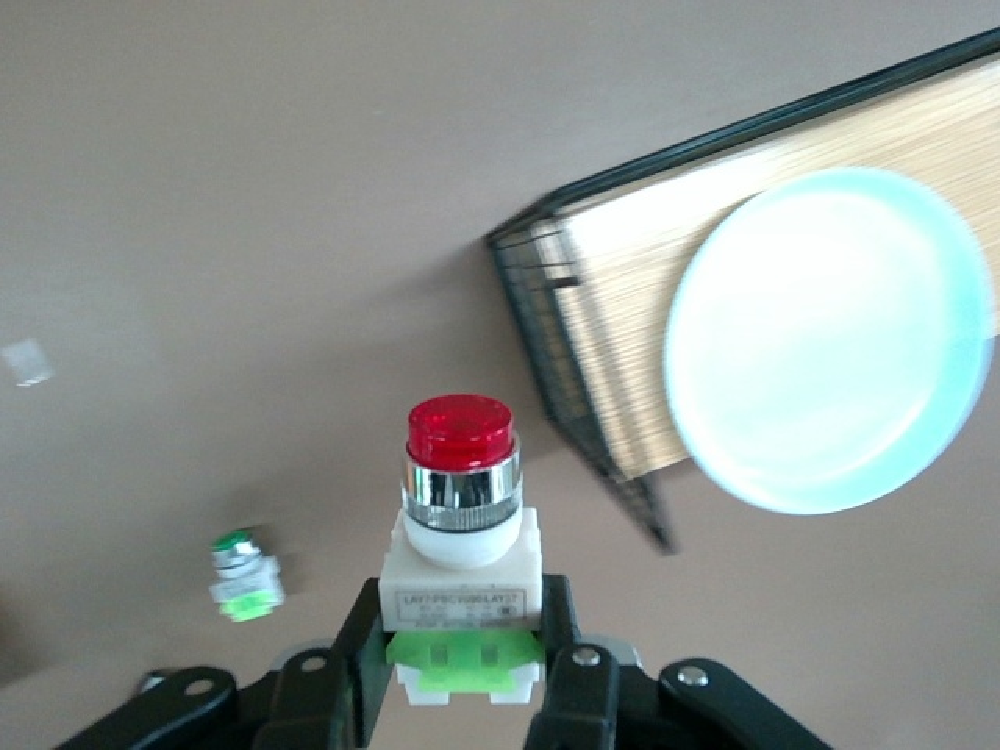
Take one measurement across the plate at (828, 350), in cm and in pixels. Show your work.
Physical size ≈ 18.7 cm
Edges: (828, 171), (828, 511)
Apparent size = 511 - 171 = 340 px
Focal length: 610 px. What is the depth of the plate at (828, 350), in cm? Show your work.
Distance = focal length * physical size / apparent size = 610 * 18.7 / 340 = 33.5 cm
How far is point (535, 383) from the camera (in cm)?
48.5
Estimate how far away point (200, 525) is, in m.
0.472
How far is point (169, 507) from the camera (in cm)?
46.6
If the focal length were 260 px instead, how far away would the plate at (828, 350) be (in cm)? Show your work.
Distance = focal length * physical size / apparent size = 260 * 18.7 / 340 = 14.3 cm
